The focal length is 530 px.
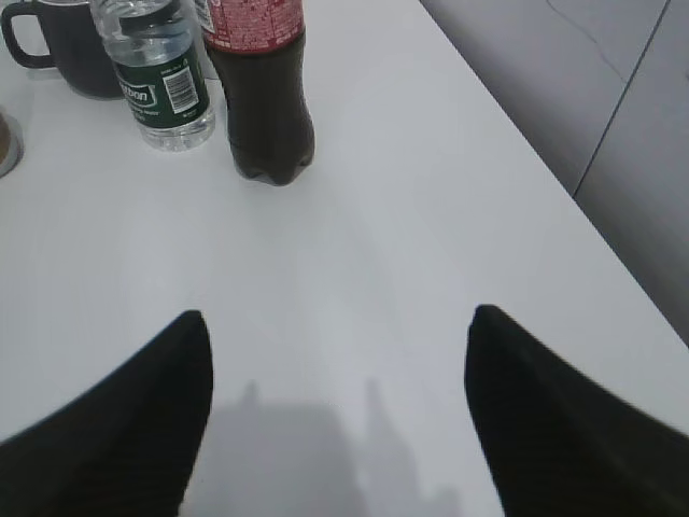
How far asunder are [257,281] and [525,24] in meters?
0.29

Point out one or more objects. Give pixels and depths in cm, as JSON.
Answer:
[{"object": "cola bottle", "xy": [259, 85], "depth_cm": 30.5}]

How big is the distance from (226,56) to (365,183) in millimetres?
126

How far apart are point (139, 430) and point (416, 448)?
204 mm

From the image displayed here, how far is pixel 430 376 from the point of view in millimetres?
283

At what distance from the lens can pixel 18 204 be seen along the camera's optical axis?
358 mm

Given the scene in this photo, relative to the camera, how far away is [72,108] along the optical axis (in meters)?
0.42

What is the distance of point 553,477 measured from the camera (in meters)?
0.08

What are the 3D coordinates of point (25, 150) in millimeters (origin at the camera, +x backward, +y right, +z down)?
(-389, -234, -65)

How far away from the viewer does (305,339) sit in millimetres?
296

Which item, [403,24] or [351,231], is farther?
[403,24]

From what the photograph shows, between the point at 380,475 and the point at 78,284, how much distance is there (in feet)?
0.68

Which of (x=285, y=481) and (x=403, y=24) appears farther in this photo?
(x=403, y=24)

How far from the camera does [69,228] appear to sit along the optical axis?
34.4 cm

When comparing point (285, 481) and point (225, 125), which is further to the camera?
point (225, 125)

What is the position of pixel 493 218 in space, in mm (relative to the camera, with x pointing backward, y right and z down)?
(-348, 97, -14)

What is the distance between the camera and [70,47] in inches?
15.19

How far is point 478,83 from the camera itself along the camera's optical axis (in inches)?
17.14
